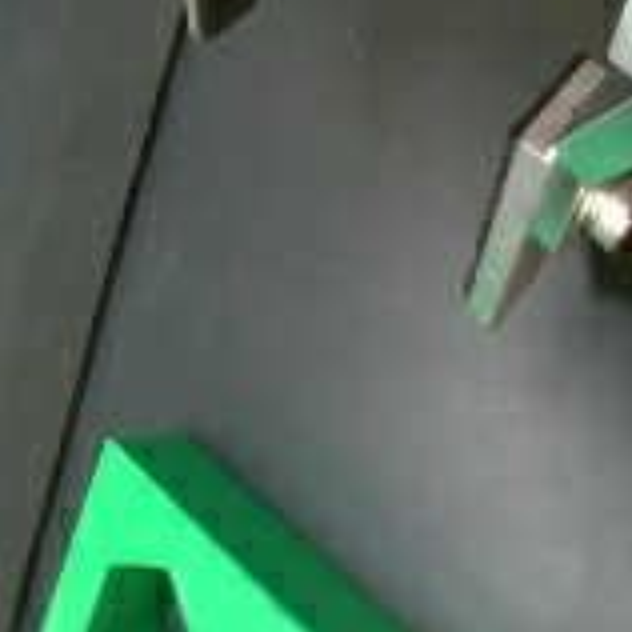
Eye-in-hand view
- depth reading for the surface at [590, 510]: 21.5 cm
- the surface at [102, 390] z-depth: 30.9 cm
- viewer distance to the surface at [442, 274]: 24.2 cm
- the surface at [14, 242] camera depth: 28.8 cm
